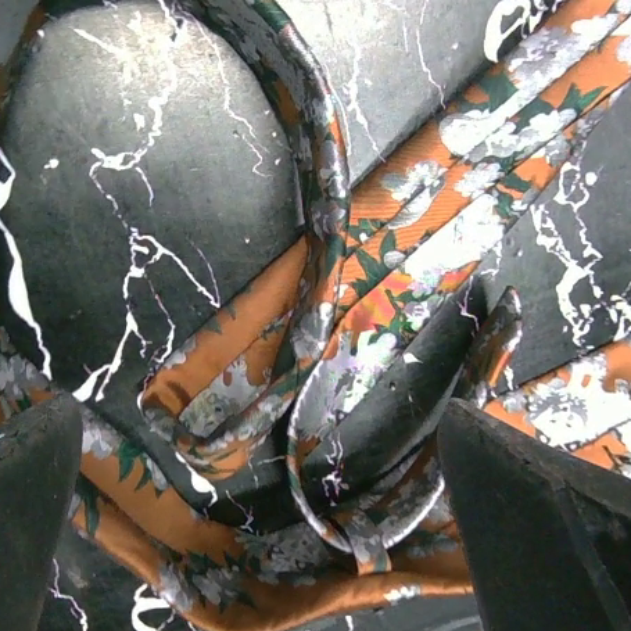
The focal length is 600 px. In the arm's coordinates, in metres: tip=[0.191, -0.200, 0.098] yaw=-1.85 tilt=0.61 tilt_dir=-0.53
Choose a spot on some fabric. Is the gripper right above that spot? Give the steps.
Fabric: at (284, 375)
Where the gripper would land: (226, 329)
Offset right in the image ≈ 0.014 m
Offset up in the image ≈ -0.005 m
Image right, in the arm's axes = (cos(yaw), sin(yaw)) = (cos(-1.85), sin(-1.85)) = (-0.276, -0.961)
Image up, in the arm's axes = (-sin(yaw), cos(yaw)) = (0.961, -0.276)
Move = offset right × image right + offset up × image up = 0.014 × (-0.276, -0.961) + (-0.005) × (0.961, -0.276) = (-0.009, -0.012) m
Target = tip + move = (0.191, -0.200) + (-0.009, -0.012) = (0.182, -0.212) m
Length of the move = √((-0.009)² + (-0.012)²) = 0.015 m
Lined up (within 0.02 m)? 0.015 < 0.02, so yes
